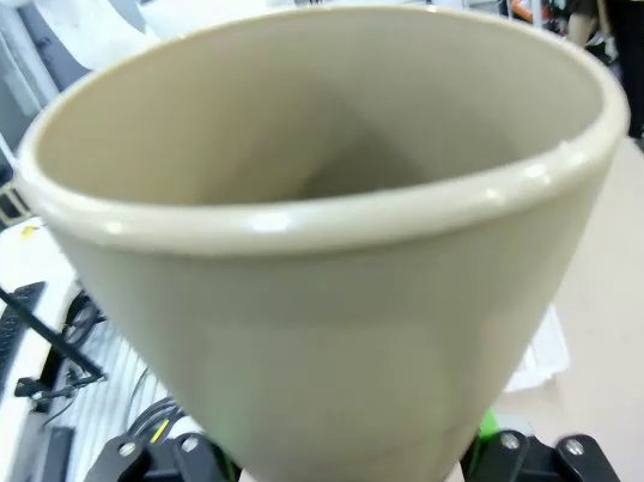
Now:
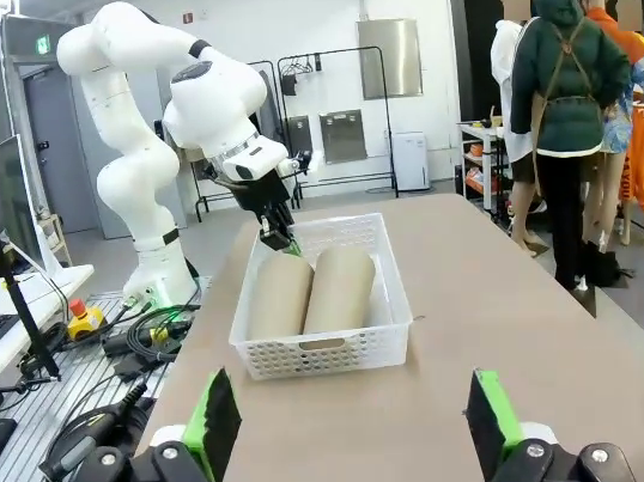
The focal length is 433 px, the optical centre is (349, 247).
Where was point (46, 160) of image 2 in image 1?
[51, 58]
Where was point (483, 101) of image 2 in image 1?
out of view
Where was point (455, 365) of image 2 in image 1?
[598, 377]
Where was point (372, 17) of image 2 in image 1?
out of view
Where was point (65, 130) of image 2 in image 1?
hidden
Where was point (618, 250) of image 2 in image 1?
out of view
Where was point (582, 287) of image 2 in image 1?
out of view
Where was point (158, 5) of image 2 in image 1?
out of view
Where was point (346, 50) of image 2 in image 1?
out of view
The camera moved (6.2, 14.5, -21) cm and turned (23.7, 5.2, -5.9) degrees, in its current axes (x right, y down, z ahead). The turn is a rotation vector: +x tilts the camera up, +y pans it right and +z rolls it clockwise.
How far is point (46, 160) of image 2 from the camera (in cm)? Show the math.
In image 1: (51, 58)
Lens distortion: too large to triangulate
Depth ≈ 377.0 cm
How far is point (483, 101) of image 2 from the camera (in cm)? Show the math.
In image 1: out of view, so can't triangulate
Depth ≈ 398.0 cm
